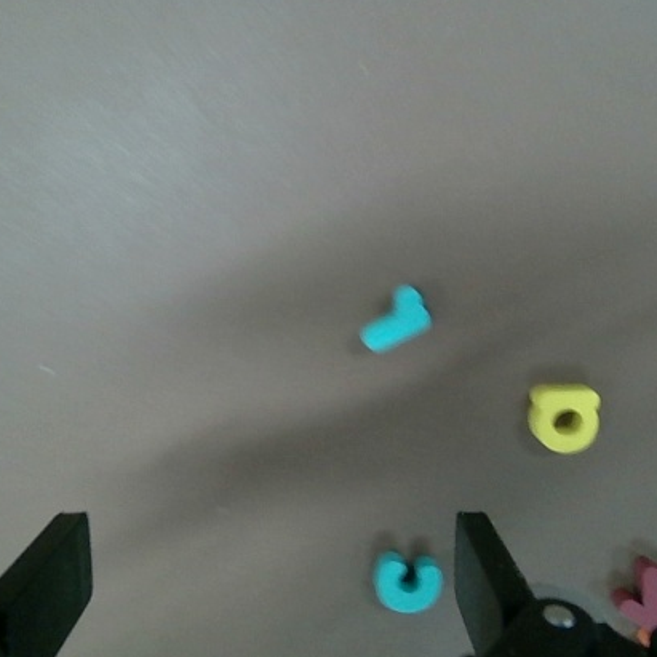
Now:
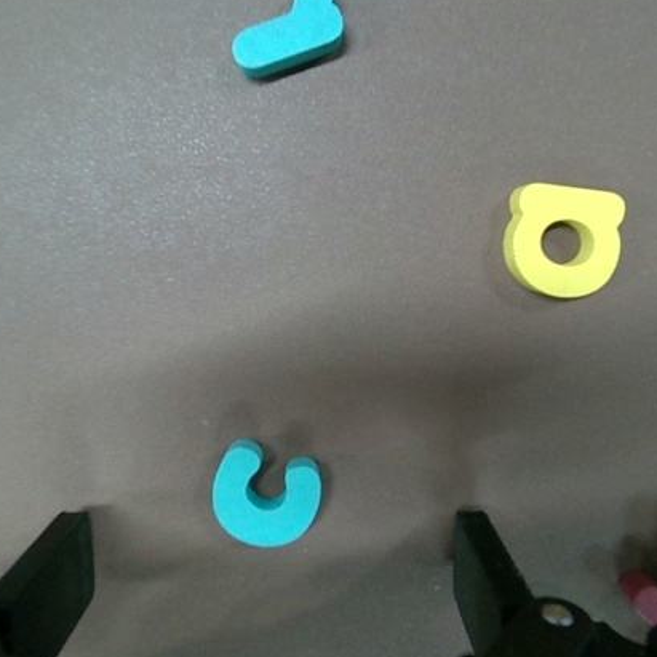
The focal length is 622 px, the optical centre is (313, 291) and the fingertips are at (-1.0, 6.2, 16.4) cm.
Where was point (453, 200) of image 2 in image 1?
[497, 400]
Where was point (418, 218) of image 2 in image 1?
[477, 412]
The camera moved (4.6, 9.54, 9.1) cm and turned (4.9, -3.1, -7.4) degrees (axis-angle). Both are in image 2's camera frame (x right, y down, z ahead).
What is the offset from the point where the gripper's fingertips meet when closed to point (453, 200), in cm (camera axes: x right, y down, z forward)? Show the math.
Match in image 1: (497, 400)
Lens distortion: small
Corrected for the turn = (497, 400) rotated by (-4.9, 3.1, 7.4) degrees = (519, 484)
Shift in y = 484 − 200 = 284 px
Pixels from centre = 484 − 291 = 193 px
Depth = (focal length × move down − pixels from centre × move ahead) / shift = (622 × 9.54 − 193 × 9.1) / 284 = (5933.88 − 1756.3) / 284 = 4177.58 / 284 = 14.7 cm
Right of the camera = (x − centre x) × depth / focal length = (453 − 313) × 14.7 / 622 = 3.3 cm
Down from the camera = (y − centre y) × depth / focal length = (200 − 291) × 14.7 / 622 = -2.2 cm
From the fingertips = (right, down, depth) − fingertips = (3.3, -2.2, 14.7) − (-1.0, 6.2, 16.4) = (4.3, -8.4, -1.7) cm
Would the fingertips close on that exact spot? no
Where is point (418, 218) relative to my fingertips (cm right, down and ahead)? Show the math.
Match in image 1: (477, 412)
Lens distortion: small
Corrected for the turn = (477, 412) rotated by (-4.9, 3.1, 7.4) degrees = (496, 494)
Shift in y = 494 − 218 = 276 px
Pixels from centre = 494 − 291 = 203 px
Depth = (focal length × move down − pixels from centre × move ahead) / shift = (622 × 9.54 − 203 × 9.1) / 276 = (5933.88 − 1847.3) / 276 = 4086.58 / 276 = 14.8 cm
Right of the camera = (x − centre x) × depth / focal length = (418 − 313) × 14.8 / 622 = 2.5 cm
Down from the camera = (y − centre y) × depth / focal length = (218 − 291) × 14.8 / 622 = -1.7 cm
From the fingertips = (right, down, depth) − fingertips = (2.5, -1.7, 14.8) − (-1.0, 6.2, 16.4) = (3.5, -7.9, -1.6) cm
Would the fingertips close on that exact spot? no
